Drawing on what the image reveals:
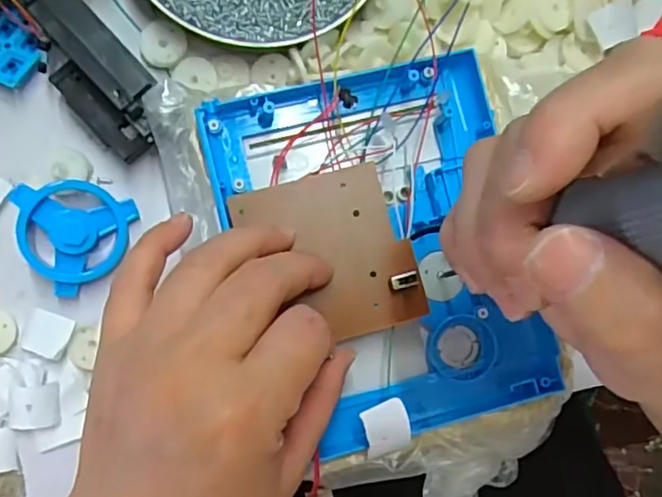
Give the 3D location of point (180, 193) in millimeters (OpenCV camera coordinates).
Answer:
(-69, -25, 280)

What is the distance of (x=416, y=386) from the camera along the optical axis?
28.0 centimetres

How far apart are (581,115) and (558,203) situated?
0.03 metres

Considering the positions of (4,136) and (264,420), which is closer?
(264,420)

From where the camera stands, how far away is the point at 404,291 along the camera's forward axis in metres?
0.27

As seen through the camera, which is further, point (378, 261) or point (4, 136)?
point (4, 136)

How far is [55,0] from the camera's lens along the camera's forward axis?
272 millimetres

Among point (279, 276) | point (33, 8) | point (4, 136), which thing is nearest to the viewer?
point (279, 276)

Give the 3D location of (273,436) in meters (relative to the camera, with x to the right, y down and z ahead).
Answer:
(-0.019, 0.061, 0.197)

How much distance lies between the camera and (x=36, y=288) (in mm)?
297

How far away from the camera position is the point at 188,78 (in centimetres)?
30.6

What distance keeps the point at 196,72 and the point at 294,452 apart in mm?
192

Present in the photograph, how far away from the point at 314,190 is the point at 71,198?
128mm

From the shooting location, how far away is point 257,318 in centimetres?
20.9

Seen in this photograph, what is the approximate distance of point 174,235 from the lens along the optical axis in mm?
242

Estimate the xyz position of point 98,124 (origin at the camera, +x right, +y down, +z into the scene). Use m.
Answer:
(-0.111, -0.059, 0.291)

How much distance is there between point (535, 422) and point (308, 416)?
0.370ft

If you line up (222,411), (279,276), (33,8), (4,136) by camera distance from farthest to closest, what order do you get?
(4,136), (33,8), (279,276), (222,411)

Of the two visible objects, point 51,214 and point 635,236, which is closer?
point 635,236

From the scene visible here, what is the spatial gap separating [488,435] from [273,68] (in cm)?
20.6

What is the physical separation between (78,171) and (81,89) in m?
0.04

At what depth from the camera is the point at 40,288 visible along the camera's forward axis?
11.70 inches

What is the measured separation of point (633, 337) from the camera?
128 mm
